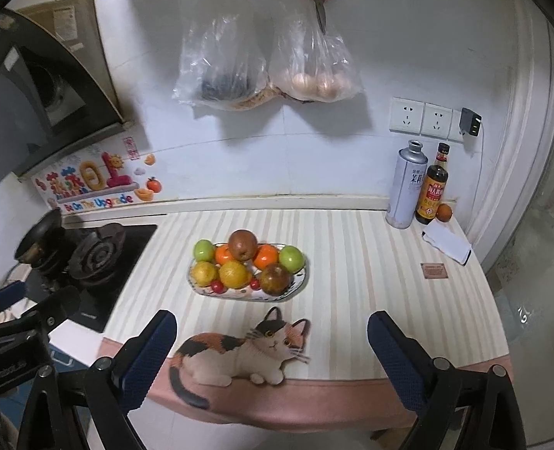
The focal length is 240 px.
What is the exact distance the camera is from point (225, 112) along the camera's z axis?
547 mm

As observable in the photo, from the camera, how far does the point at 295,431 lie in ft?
1.09

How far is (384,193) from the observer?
663 millimetres

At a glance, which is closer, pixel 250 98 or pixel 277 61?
pixel 277 61

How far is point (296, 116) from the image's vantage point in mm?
543

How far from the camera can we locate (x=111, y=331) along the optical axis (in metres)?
0.45

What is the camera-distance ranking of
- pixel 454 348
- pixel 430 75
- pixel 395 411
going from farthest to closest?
pixel 430 75 > pixel 454 348 > pixel 395 411

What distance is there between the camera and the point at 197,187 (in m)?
0.72

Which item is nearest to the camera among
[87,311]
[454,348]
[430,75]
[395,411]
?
[395,411]

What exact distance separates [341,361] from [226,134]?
592 millimetres

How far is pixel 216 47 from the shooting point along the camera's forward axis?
0.34m

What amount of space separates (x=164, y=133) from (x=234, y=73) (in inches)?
12.15

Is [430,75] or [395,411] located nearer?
[395,411]

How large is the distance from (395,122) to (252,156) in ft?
1.27

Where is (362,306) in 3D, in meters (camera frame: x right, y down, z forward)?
(0.183, 0.170, 0.461)

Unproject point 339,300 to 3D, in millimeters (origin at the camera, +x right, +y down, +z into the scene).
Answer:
(135, 160, 481)

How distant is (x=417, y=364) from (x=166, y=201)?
83.7 cm

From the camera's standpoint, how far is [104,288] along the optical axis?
0.55 metres

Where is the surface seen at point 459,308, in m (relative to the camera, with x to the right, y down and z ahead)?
(0.430, 0.183, 0.412)

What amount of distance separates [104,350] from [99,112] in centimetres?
60.4

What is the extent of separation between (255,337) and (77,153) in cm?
88.1

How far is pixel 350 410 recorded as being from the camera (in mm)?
305
